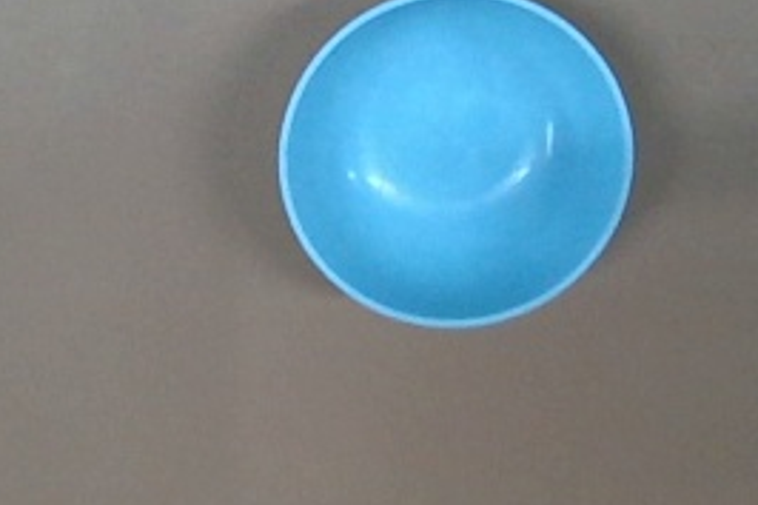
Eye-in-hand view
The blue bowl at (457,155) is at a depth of 47 centimetres.
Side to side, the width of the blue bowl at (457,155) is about 14 centimetres.
